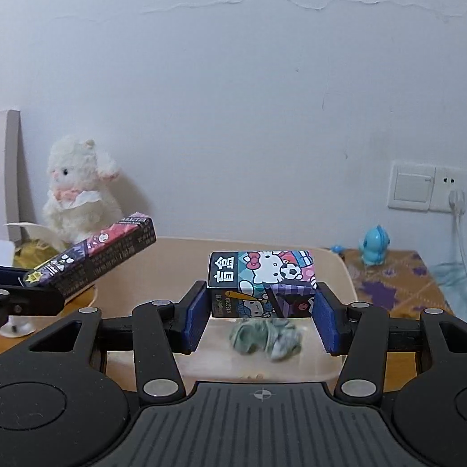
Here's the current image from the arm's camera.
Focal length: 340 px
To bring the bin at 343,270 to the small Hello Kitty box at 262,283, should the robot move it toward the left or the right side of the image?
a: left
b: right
a

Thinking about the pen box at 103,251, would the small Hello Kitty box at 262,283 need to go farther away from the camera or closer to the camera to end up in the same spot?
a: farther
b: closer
a

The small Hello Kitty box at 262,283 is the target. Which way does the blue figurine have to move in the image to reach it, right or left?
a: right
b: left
b

